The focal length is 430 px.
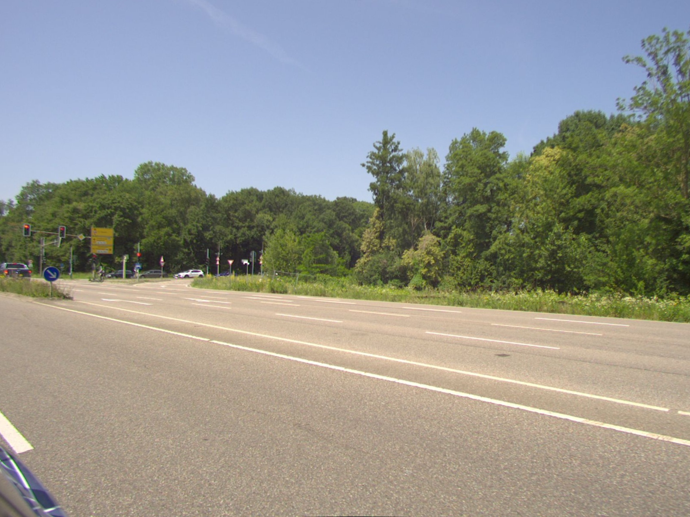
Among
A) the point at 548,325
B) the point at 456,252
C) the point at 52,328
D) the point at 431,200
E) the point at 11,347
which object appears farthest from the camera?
the point at 431,200

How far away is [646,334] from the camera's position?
11.1 meters

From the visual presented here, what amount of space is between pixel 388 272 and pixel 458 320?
3919 cm

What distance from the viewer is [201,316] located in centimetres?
1361

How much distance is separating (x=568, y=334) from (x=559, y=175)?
38740mm

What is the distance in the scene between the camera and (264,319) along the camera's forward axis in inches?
522

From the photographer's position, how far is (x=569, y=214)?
51.3 m

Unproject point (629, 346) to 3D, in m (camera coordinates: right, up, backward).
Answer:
(6.08, -1.82, -8.98)

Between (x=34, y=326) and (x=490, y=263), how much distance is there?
4525 centimetres

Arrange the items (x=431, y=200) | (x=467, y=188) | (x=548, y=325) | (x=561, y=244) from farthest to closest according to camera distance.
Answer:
(x=431, y=200)
(x=467, y=188)
(x=561, y=244)
(x=548, y=325)

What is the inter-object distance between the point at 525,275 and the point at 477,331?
123 feet

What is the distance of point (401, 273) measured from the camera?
5546 centimetres

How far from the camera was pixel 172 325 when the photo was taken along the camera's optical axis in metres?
10.9

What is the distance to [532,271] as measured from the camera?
154 feet

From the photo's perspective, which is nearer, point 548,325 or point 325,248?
point 548,325

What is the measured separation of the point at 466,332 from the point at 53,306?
15.3 meters

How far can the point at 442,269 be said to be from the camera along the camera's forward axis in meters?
56.3

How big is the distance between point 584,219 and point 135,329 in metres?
48.4

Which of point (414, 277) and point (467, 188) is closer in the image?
point (467, 188)

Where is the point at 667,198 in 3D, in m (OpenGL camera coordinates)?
(20.63, 3.71, -26.76)

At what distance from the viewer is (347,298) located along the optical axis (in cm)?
2758

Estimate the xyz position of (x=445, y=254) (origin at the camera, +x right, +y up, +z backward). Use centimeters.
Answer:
(1319, 46, -5586)

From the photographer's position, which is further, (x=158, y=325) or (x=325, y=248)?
(x=325, y=248)
